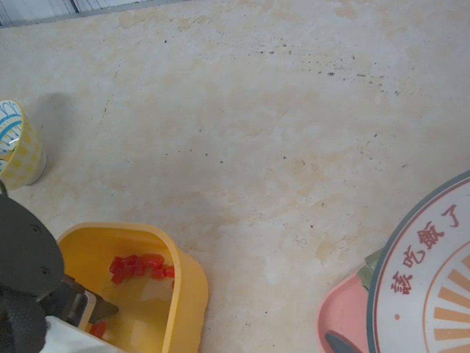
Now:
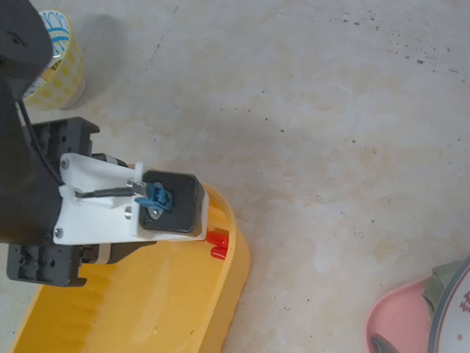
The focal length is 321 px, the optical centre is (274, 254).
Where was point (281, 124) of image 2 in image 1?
[220, 156]
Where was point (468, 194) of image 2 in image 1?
[392, 182]
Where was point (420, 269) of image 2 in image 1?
[360, 261]
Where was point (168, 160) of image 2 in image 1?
[126, 210]
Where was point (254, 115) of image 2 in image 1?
[195, 153]
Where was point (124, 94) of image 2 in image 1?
[80, 159]
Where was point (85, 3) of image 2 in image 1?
[37, 86]
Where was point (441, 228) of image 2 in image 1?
[372, 219]
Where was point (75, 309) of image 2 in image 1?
out of view
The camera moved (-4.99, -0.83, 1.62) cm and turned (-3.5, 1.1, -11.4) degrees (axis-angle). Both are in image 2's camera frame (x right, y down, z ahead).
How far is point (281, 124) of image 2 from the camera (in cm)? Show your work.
Same point in image 1: (220, 156)
Lens distortion: small, but non-square pixels can throw off triangulation
Depth by eye ≈ 32.5 cm
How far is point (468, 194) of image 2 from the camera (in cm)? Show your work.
Same point in image 1: (392, 182)
Lens distortion: small, but non-square pixels can throw off triangulation
Depth by eye ≈ 25.9 cm
